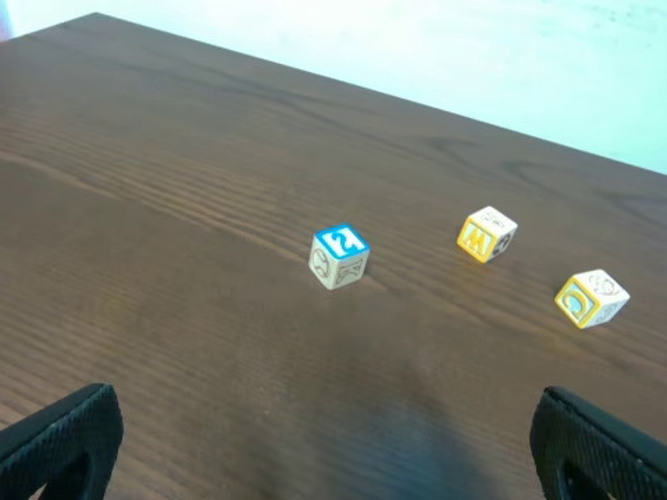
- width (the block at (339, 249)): 4.4 centimetres
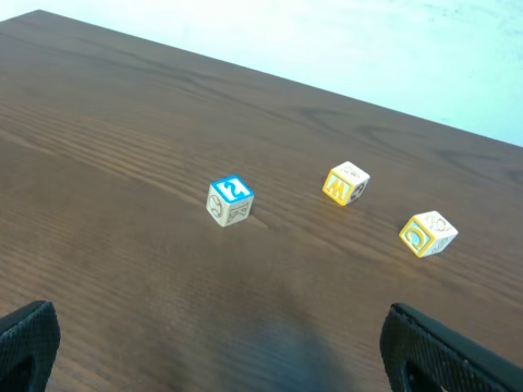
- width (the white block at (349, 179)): 4.0 centimetres
